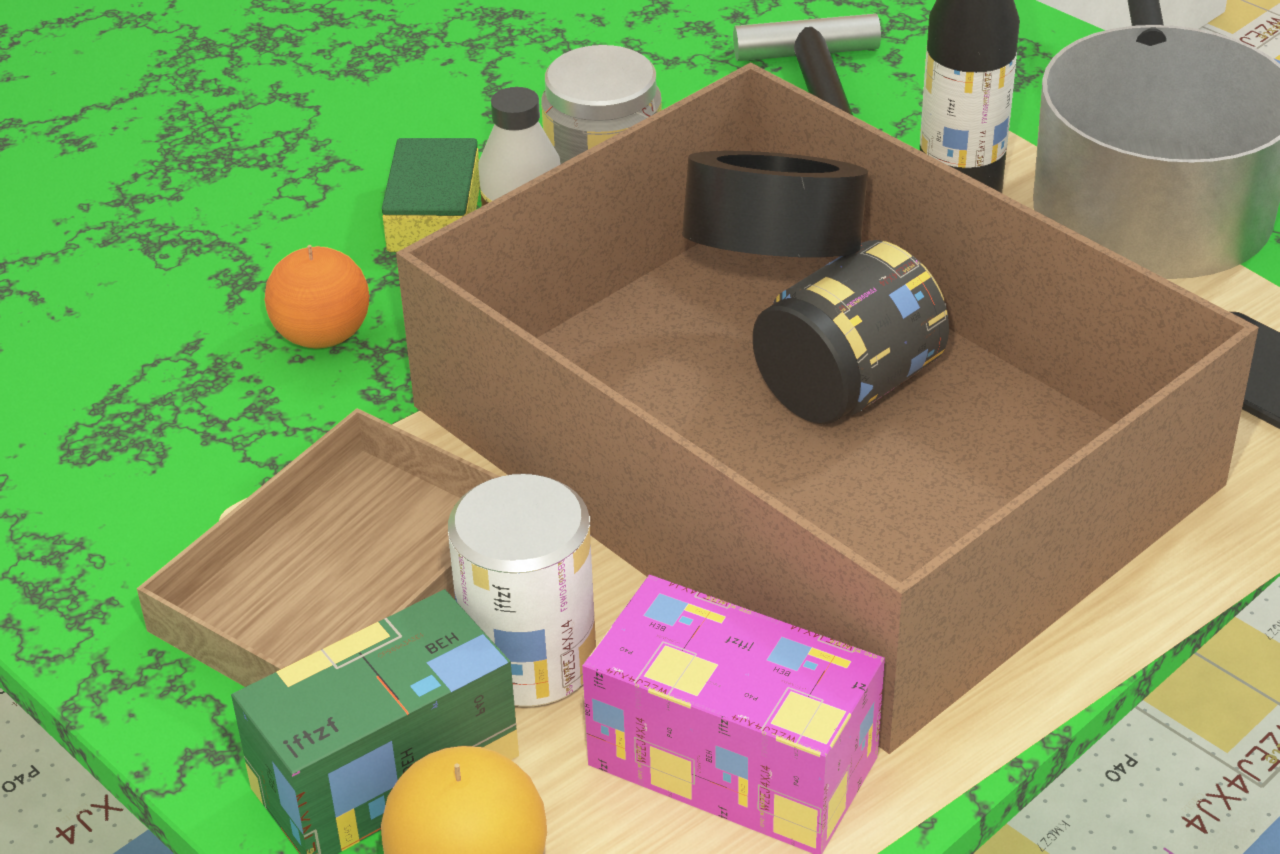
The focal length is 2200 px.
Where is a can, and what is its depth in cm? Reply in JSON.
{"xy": [527, 579], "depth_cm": 112.3}
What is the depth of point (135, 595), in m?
1.263
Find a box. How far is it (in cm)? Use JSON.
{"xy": [371, 719], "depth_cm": 108.8}
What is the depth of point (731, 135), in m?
1.472
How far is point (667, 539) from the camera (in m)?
1.227
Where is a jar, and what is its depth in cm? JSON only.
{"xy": [851, 332], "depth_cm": 130.5}
